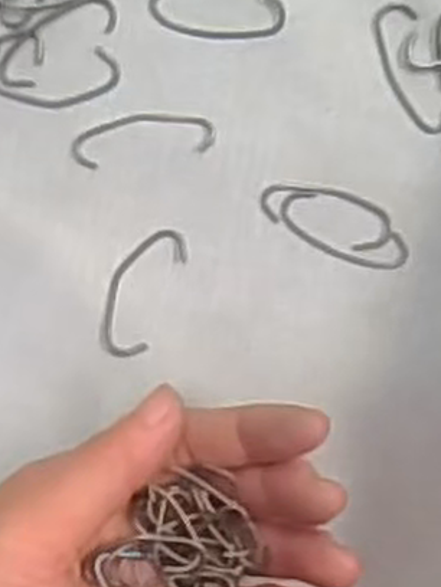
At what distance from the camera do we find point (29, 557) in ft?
0.834

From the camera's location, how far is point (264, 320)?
0.311 meters

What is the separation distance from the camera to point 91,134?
1.015 ft

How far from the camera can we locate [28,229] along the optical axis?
0.310 metres

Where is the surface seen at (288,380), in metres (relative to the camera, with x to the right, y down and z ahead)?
(0.019, 0.025, 0.311)

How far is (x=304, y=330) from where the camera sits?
0.311 meters

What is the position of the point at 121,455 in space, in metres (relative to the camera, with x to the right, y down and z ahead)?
(-0.024, 0.040, 0.271)

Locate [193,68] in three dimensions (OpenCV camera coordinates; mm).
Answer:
(-7, -62, 307)

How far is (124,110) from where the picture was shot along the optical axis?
0.309 m

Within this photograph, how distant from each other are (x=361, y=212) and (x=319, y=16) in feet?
0.179

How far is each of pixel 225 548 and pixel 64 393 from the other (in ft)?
0.209

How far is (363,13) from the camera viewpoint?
30.4 centimetres

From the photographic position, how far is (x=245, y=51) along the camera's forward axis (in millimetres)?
305

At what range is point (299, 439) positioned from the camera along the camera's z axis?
27.8 centimetres
